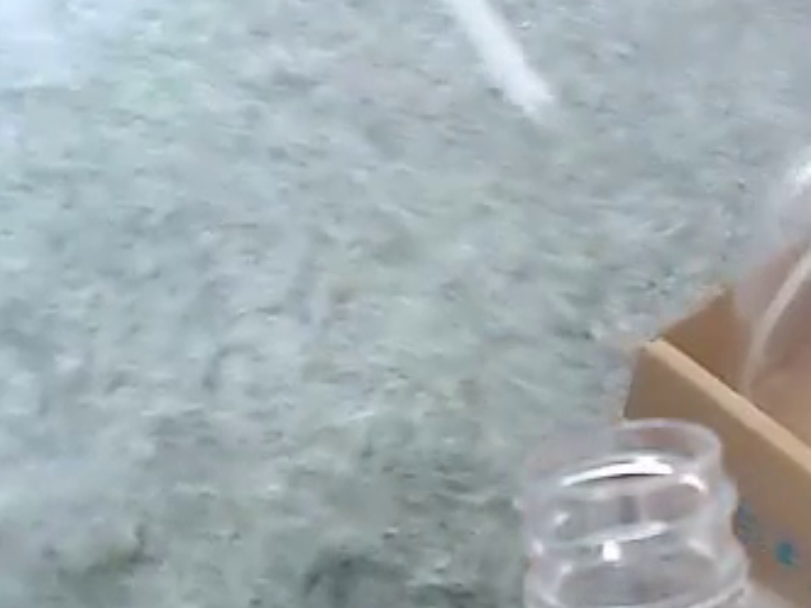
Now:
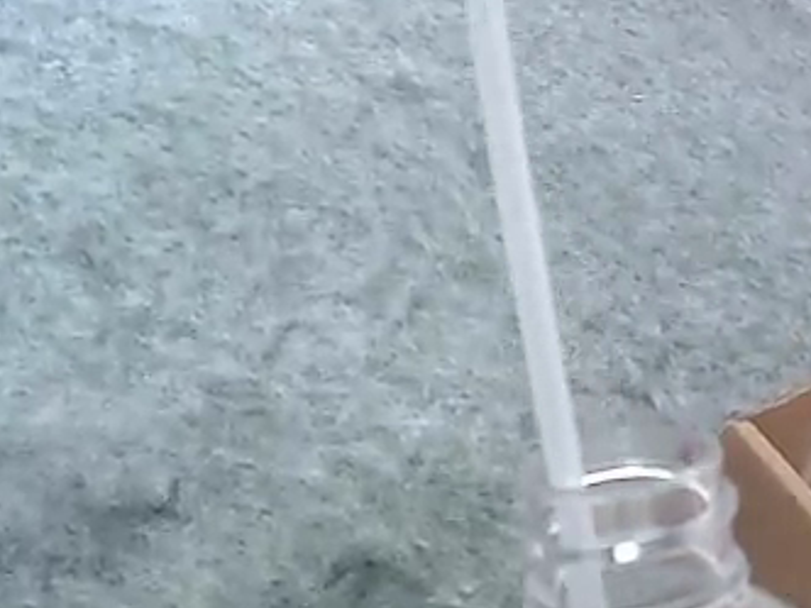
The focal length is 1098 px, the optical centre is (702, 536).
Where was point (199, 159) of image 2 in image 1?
[102, 209]
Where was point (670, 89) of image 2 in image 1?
[556, 6]
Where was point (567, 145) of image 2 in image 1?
[464, 94]
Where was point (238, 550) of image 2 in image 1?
[214, 578]
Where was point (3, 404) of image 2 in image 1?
out of view
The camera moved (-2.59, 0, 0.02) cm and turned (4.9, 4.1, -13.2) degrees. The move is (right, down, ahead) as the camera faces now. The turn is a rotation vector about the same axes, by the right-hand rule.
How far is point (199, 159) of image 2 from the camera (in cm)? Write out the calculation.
In image 1: (102, 209)
Lens distortion: small
Corrected for the turn = (102, 209) rotated by (-4.9, -4.1, 13.2) degrees = (97, 160)
Disparity in x = 97 - 199 = -102 px
Pixels from centre = 97 - 702 = -605 px
Depth = (focal length · move right - pixels from centre · move ahead) / disparity = (1098 · (-2.59) - (-605) · 0.02) / (-102) = (-2843.82 - (-12.1)) / (-102) = -2831.72 / (-102) = 27.8 cm
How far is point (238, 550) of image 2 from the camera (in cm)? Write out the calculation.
In image 1: (214, 578)
Lens distortion: small
Corrected for the turn = (214, 578) rotated by (-4.9, -4.1, 13.2) degrees = (108, 548)
Disparity in x = 108 - 238 = -130 px
Pixels from centre = 108 - 702 = -594 px
Depth = (focal length · move right - pixels from centre · move ahead) / disparity = (1098 · (-2.59) - (-594) · 0.02) / (-130) = (-2843.82 - (-11.88)) / (-130) = -2831.94 / (-130) = 21.8 cm
